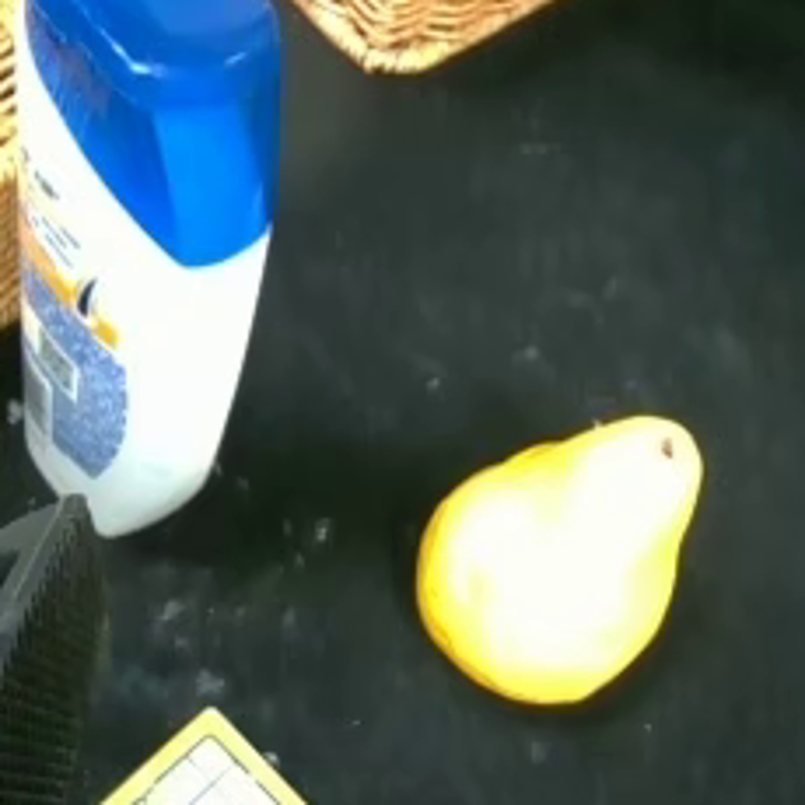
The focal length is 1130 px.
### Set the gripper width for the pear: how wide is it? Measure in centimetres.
6.3

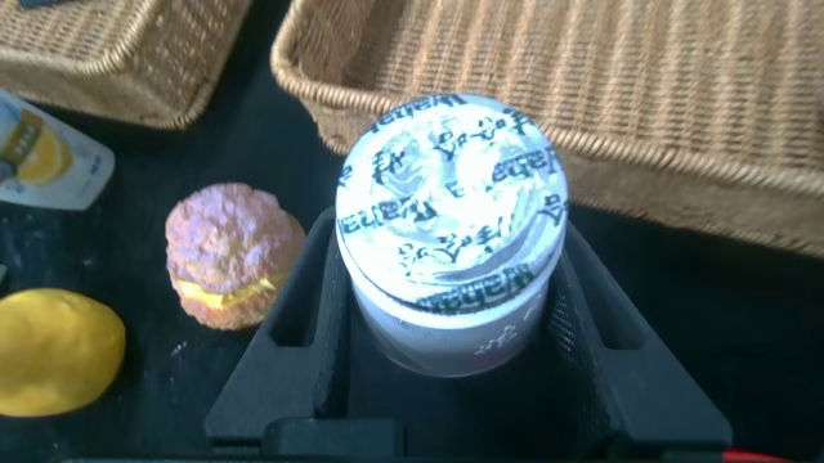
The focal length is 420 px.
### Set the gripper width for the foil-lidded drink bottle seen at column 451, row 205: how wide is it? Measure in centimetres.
4.4

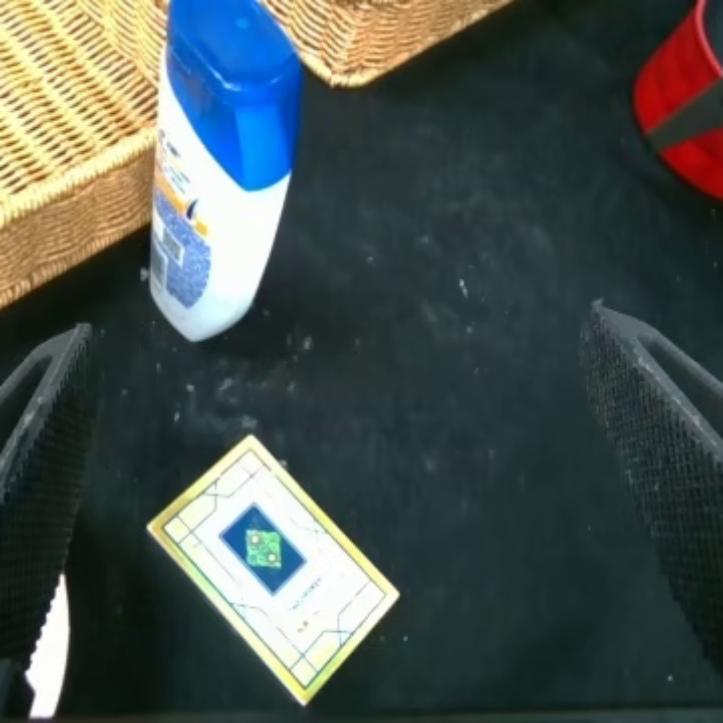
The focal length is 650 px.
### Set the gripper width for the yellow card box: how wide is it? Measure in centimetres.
6.0

